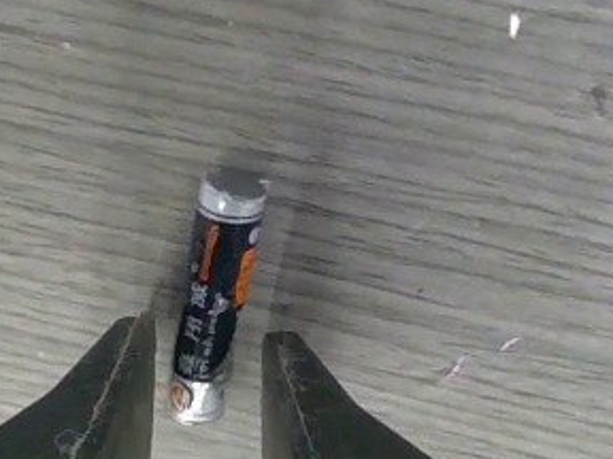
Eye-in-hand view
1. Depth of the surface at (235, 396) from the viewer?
0.158 m
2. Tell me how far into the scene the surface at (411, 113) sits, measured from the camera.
0.135 m
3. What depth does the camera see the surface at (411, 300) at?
0.147 m
